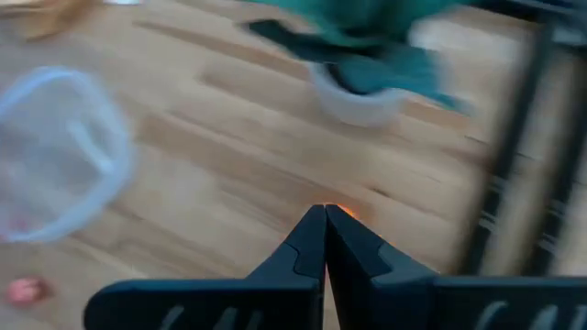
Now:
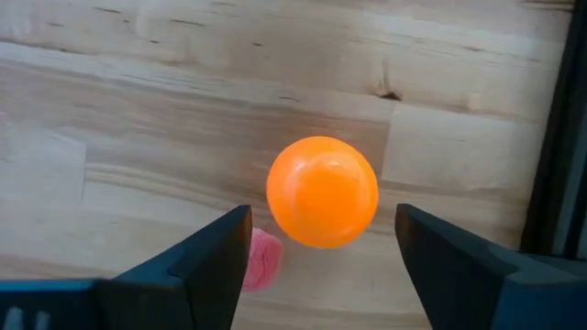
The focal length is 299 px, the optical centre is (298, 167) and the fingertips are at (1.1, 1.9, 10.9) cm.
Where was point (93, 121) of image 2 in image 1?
[223, 169]
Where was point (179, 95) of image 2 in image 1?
[269, 166]
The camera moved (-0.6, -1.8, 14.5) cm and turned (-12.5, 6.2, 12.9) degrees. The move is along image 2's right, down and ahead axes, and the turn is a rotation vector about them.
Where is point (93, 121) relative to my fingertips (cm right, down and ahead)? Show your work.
Match in image 1: (223, 169)
Lens distortion: small
Corrected for the turn = (223, 169) rotated by (12.5, -6.2, -12.9) degrees = (181, 124)
Disparity in x = 181 - 93 = 88 px
Pixels from centre = 181 - 298 = -117 px
Depth = (focal length · move right - pixels from centre · move ahead) / disparity = (299 · (-0.6) - (-117) · 14.5) / 88 = (-179.4 - (-1696.5)) / 88 = 1517.1 / 88 = 17.2 cm
Right of the camera ≈ -12.0 cm
Down from the camera ≈ -2.7 cm
Offset = (right, down, depth) - fingertips = (-12.0, -2.7, 17.2) - (1.1, 1.9, 10.9) = (-13.1, -4.6, 6.3) cm
If I closed now, would that point be between the fingertips? no
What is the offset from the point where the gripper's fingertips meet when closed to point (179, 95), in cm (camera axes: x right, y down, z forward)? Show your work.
Match in image 1: (269, 166)
Lens distortion: small
Corrected for the turn = (269, 166) rotated by (12.5, -6.2, -12.9) degrees = (228, 110)
Disparity in x = 228 - 179 = 49 px
Pixels from centre = 228 - 298 = -70 px
Depth = (focal length · move right - pixels from centre · move ahead) / disparity = (299 · (-0.6) - (-70) · 14.5) / 49 = (-179.4 - (-1015)) / 49 = 835.6 / 49 = 17.1 cm
Right of the camera = (x - centre x) · depth / focal length = (179 - 298) · 17.1 / 299 = -6.8 cm
Down from the camera = (y - centre y) · depth / focal length = (95 - 167) · 17.1 / 299 = -4.1 cm
Offset = (right, down, depth) - fingertips = (-6.8, -4.1, 17.1) - (1.1, 1.9, 10.9) = (-7.9, -6.0, 6.2) cm
If I closed now, would that point be between the fingertips? no
